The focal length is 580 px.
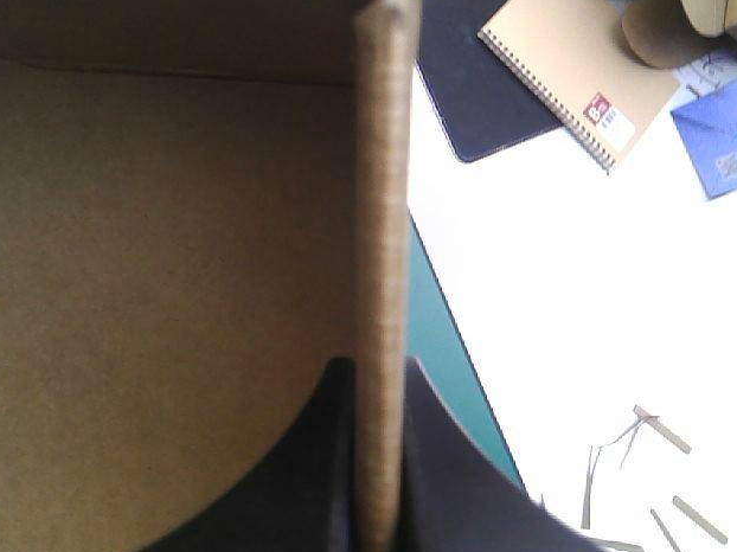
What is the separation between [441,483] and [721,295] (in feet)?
1.476

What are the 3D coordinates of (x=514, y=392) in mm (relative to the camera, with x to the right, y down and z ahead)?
(97, 77, 394)

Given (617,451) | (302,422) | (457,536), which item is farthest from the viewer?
(617,451)

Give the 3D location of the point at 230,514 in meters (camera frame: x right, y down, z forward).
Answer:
(-0.016, 0.027, 0.068)

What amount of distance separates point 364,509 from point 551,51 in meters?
0.429

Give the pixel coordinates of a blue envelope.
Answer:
(715,149)

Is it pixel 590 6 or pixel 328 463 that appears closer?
pixel 328 463

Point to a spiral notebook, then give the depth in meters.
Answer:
[564,66], 0.437 meters

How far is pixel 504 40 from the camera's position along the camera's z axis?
0.429 m

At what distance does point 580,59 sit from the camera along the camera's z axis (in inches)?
17.36

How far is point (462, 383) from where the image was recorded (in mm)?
362

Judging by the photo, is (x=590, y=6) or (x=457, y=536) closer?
(x=457, y=536)

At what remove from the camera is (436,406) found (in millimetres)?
99

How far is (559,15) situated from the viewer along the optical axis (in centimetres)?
44.1

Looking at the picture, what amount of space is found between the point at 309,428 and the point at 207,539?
30 millimetres

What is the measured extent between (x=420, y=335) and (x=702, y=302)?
0.232 metres

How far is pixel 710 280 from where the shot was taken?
0.447m

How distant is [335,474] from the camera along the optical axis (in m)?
0.078

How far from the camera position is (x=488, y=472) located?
0.264 feet
